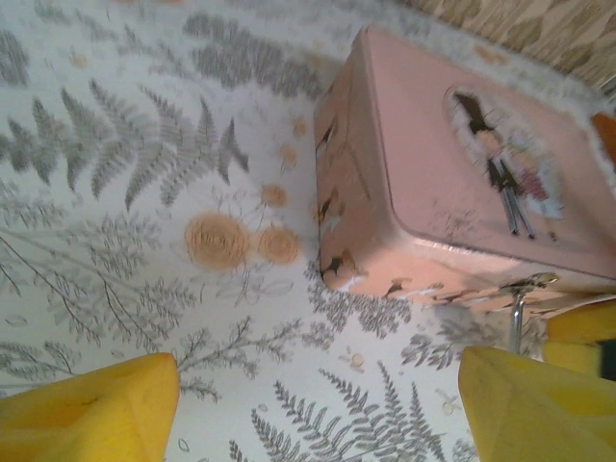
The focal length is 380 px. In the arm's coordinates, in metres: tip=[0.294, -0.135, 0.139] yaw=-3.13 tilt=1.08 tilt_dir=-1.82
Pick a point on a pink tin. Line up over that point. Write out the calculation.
Pink tin: at (463, 190)
Going straight down, the gripper lands at: (212, 419)
Error right in the image: about 0.115 m
Error up in the image: about 0.121 m
Image right, in the arm's axes = (cos(yaw), sin(yaw)) = (cos(-3.13), sin(-3.13)) = (-1.000, -0.012)
Image up, in the arm's axes = (-sin(yaw), cos(yaw)) = (0.012, -1.000)
Move = error right * image right + error up * image up = 0.115 * (-1.000, -0.012) + 0.121 * (0.012, -1.000) = (-0.114, -0.122) m
Goal = tip + move = (0.294, -0.135) + (-0.114, -0.122) = (0.180, -0.257) m
Distance to move = sqrt((-0.114)^2 + (-0.122)^2) = 0.167 m
Lined up before the move (within 0.02 m)? 0.167 >= 0.02, so no
